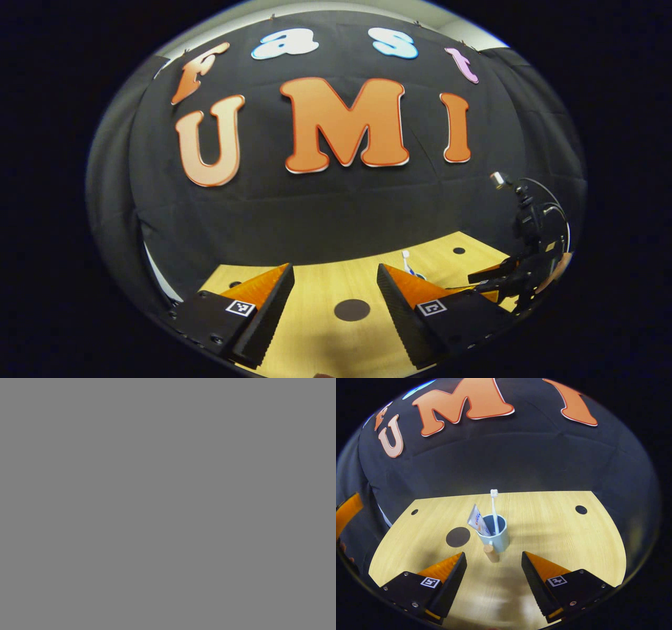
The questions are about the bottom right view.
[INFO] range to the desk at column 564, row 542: 0.28 meters
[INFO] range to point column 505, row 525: 0.25 meters
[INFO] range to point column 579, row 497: 0.42 meters
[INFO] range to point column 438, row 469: 0.42 meters
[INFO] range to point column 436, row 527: 0.39 meters
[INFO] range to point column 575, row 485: 0.43 meters
